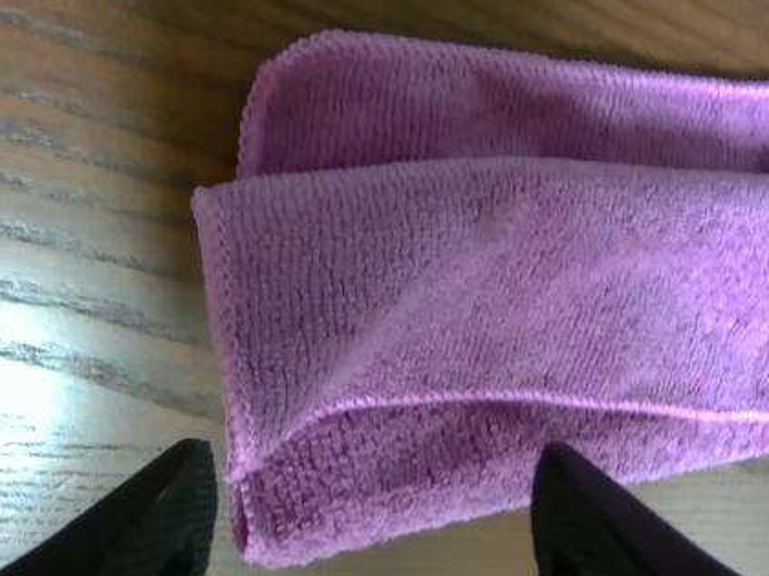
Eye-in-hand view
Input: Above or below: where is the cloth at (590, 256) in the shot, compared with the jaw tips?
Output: above
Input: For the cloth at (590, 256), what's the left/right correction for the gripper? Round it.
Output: 6 cm right
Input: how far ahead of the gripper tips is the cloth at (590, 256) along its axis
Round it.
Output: 6 cm
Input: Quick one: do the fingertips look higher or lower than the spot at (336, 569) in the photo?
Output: higher
